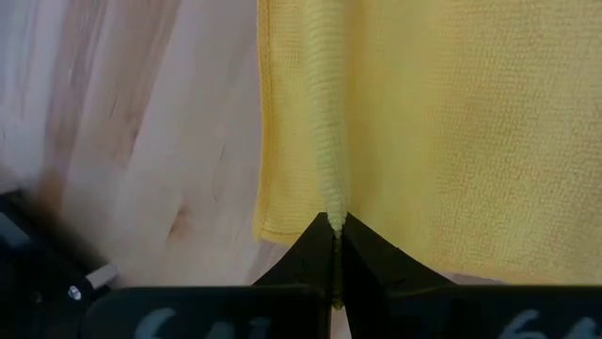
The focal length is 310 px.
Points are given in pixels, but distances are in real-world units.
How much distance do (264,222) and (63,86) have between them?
158mm

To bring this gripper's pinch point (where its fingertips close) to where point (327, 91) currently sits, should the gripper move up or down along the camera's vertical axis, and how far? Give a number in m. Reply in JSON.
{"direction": "up", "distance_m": 0.050}

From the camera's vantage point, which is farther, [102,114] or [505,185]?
[102,114]

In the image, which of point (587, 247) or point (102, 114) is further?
point (102, 114)

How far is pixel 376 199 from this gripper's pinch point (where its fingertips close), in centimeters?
3.2

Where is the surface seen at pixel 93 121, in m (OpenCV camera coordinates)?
(-0.131, -0.032, 0.188)

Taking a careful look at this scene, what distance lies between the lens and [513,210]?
11.4 cm

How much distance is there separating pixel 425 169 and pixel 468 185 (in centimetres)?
1.7

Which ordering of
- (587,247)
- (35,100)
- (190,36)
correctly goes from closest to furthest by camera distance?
(587,247)
(190,36)
(35,100)

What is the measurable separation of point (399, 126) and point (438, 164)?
22 millimetres

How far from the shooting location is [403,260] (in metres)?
0.068

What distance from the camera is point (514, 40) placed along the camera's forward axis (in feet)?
0.343

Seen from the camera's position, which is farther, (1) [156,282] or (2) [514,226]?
(1) [156,282]

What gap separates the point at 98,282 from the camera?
0.206 m

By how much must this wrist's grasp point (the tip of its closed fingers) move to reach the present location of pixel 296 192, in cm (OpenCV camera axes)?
(-1.3, -1.0, 3.5)

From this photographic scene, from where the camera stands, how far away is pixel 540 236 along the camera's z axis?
11.2cm

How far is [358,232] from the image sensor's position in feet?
0.282

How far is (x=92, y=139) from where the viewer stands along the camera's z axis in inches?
7.56

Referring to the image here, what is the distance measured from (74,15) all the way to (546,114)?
0.238 m

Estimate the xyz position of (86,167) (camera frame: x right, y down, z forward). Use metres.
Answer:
(-0.144, -0.004, 0.200)

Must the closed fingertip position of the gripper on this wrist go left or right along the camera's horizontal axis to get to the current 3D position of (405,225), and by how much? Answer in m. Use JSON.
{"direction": "right", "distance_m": 0.034}

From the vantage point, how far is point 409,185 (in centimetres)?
12.7

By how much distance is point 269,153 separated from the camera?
0.148m

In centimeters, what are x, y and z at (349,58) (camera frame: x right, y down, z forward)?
(1.8, -4.6, 12.2)

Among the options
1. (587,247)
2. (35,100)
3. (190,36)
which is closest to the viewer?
(587,247)

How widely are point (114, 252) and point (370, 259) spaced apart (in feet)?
0.681
